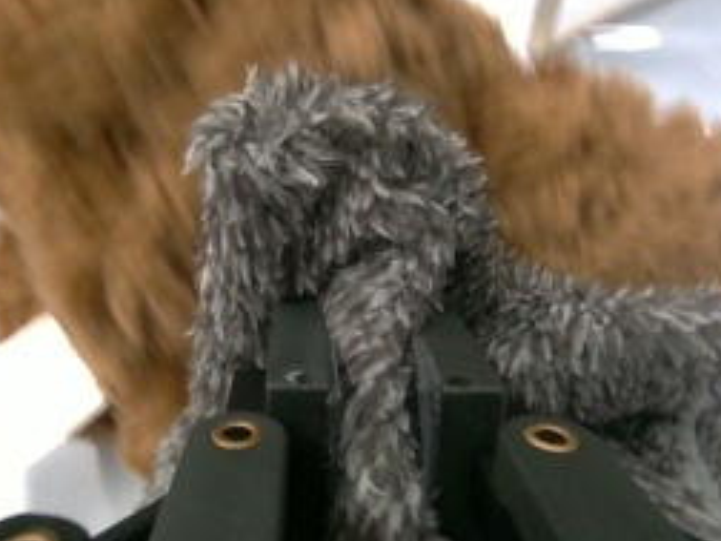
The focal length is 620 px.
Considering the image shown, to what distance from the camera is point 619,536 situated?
5.6cm

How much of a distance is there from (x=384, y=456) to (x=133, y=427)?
0.085 metres

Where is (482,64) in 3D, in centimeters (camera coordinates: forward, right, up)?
(15.1, 2.8, 4.8)

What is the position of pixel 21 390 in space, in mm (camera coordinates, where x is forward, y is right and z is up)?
(174, -101, -36)

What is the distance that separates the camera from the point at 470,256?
11.2 cm

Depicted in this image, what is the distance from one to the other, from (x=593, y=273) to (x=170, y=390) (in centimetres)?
9.3

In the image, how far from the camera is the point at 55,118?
12.8 centimetres

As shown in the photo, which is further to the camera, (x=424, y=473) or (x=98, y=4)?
(x=98, y=4)

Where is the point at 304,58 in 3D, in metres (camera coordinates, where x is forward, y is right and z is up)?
(0.126, -0.012, 0.043)

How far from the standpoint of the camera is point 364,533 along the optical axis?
72 mm

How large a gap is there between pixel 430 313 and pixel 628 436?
1.37 inches

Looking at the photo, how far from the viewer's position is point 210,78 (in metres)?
0.128

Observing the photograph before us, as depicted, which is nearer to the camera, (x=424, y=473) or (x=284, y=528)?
(x=284, y=528)

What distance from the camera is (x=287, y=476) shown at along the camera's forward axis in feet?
0.206

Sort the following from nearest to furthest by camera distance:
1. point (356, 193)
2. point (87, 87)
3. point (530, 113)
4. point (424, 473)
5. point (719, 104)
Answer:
point (424, 473) < point (356, 193) < point (87, 87) < point (530, 113) < point (719, 104)

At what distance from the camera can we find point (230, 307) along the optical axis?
9.9 cm

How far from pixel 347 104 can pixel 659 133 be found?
8.4 cm

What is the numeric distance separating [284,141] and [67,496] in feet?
0.541

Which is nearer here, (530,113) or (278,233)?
(278,233)

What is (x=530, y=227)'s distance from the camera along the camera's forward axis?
0.138 meters

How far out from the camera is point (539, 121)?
0.491 ft

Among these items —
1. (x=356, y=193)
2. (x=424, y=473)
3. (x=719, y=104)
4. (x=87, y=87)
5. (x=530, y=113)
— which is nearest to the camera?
(x=424, y=473)
